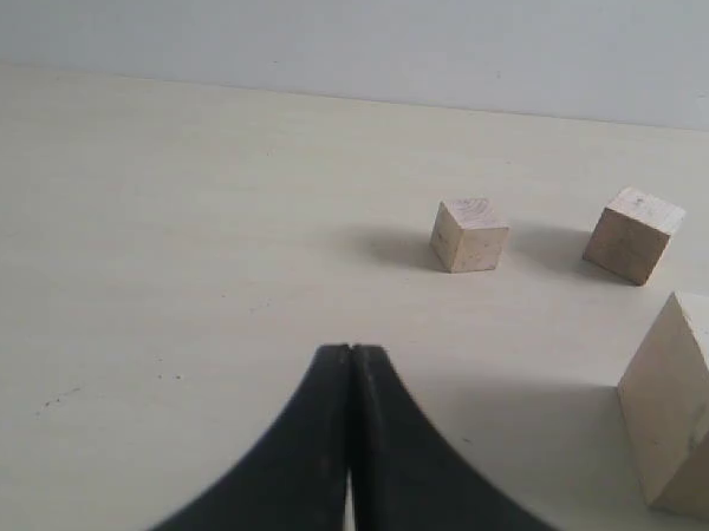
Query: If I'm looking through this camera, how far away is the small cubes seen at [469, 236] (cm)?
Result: The small cubes seen at [469, 236] sits about 41.1 cm away.
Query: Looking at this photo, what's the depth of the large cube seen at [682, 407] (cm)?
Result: About 28.6 cm from the camera.
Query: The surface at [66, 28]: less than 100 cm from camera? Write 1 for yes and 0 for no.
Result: 1
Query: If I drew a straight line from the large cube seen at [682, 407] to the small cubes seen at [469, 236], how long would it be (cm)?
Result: I get 17.1 cm.
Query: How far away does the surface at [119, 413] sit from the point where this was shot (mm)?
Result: The depth is 305 mm.
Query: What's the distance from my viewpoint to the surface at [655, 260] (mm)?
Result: 432 mm from the camera.
